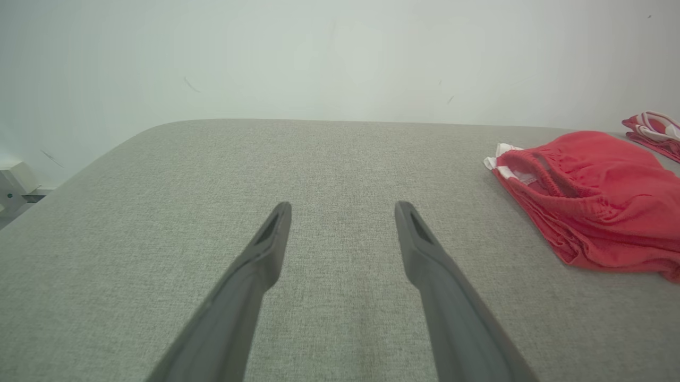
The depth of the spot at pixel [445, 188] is 0.263 m.
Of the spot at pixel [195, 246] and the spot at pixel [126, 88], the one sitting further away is the spot at pixel [126, 88].
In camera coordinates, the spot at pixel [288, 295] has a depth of 0.175 m.
